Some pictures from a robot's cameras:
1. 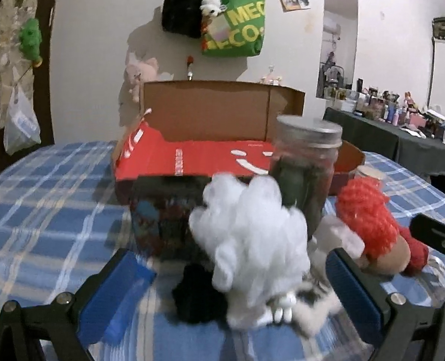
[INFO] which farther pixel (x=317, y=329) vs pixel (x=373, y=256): pixel (x=373, y=256)
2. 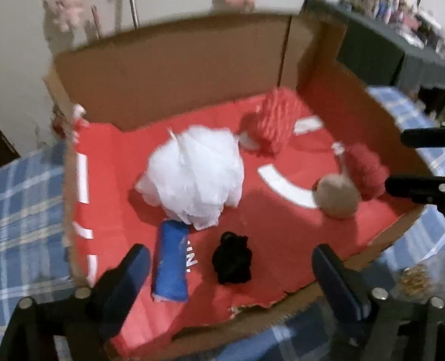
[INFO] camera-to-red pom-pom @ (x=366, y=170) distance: 23.7 cm
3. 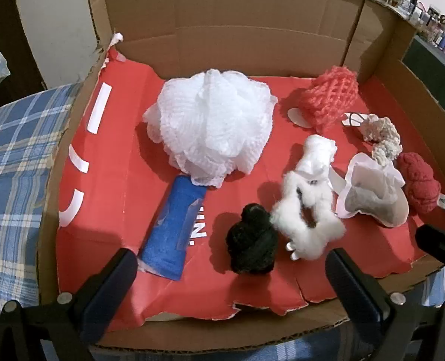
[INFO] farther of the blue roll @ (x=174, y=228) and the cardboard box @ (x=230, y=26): the cardboard box
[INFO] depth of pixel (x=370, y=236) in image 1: 16.2 cm
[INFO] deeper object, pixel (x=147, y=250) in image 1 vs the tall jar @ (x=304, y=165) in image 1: pixel (x=147, y=250) in image 1
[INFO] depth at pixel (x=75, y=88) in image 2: 20.3 cm
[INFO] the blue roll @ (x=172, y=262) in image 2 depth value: 18.8 cm
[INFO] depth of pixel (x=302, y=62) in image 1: 125.3 cm
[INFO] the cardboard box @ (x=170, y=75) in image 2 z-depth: 25.0 cm
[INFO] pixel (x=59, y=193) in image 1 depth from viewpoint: 28.0 cm
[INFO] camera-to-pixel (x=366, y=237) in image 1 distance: 16.4 cm
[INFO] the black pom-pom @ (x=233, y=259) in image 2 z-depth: 18.2 cm
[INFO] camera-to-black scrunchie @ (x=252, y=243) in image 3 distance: 13.1 cm
